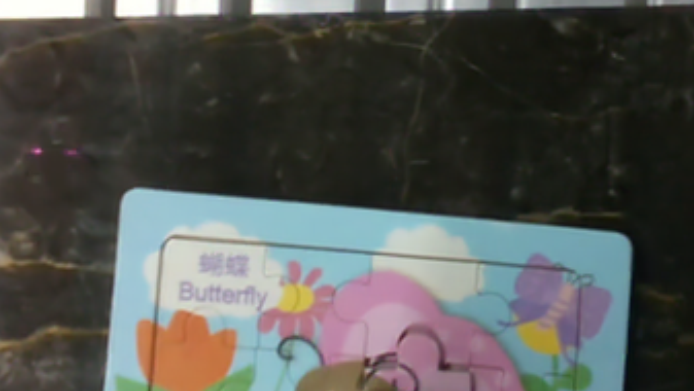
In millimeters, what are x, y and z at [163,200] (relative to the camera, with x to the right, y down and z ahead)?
(-53, 1, 273)

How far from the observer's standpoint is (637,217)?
0.876 feet

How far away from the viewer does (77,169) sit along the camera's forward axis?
277 millimetres

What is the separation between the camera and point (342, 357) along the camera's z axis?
0.27m

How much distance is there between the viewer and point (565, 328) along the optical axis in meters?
0.27

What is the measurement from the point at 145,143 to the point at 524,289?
11.8cm

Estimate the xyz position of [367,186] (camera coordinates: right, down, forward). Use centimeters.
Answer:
(0.6, -0.3, 27.2)

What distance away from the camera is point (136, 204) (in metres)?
0.27

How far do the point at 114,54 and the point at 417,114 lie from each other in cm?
9.0

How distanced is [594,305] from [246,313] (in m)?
0.10

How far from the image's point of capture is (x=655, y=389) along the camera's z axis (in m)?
0.27

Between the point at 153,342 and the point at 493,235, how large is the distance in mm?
102

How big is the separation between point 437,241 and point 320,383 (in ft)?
0.17

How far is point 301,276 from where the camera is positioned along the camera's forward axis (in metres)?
0.27

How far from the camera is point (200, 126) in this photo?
275 millimetres

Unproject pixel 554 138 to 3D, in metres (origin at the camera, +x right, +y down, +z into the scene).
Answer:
(0.061, -0.017, 0.268)

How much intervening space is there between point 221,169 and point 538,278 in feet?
0.32

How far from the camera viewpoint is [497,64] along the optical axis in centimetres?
26.9
